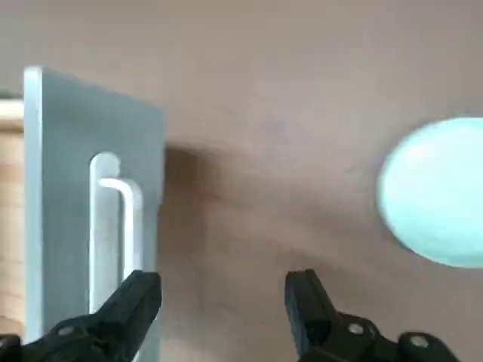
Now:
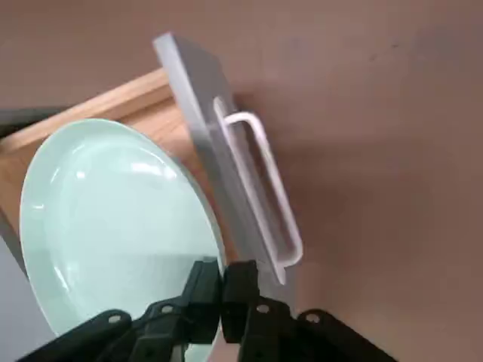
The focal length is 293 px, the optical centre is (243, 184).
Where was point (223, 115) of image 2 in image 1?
[99, 176]
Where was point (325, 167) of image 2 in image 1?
[265, 261]
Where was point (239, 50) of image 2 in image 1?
[224, 107]
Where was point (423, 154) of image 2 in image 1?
[373, 294]
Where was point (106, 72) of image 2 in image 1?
[100, 77]
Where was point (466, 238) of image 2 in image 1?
out of view
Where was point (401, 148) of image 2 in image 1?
[352, 277]
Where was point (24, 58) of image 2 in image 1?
[40, 37]
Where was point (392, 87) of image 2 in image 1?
[362, 208]
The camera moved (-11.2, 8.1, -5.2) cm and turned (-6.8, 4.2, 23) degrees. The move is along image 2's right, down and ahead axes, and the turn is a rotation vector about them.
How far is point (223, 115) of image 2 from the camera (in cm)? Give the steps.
Same point in image 1: (99, 176)
Lens distortion: small
Corrected for the turn = (99, 176) rotated by (6.8, -4.2, -23) degrees = (74, 205)
Shift in x = 74 - 223 = -149 px
Pixels from centre = 74 - 243 = -169 px
Depth = (focal length * move right - pixels from centre * move ahead) / shift = (293 * (-11.2) - (-169) * (-5.2)) / (-149) = (-3281.6 - 878.8) / (-149) = -4160.4 / (-149) = 27.9 cm
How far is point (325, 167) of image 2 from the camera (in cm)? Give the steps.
Same point in image 1: (265, 261)
Lens distortion: small
Corrected for the turn = (265, 261) rotated by (6.8, -4.2, -23) degrees = (265, 215)
Shift in x = 265 - 325 = -60 px
Pixels from centre = 265 - 243 = 22 px
Depth = (focal length * move right - pixels from centre * move ahead) / shift = (293 * (-11.2) - 22 * (-5.2)) / (-60) = (-3281.6 - (-114.4)) / (-60) = -3167.2 / (-60) = 52.8 cm
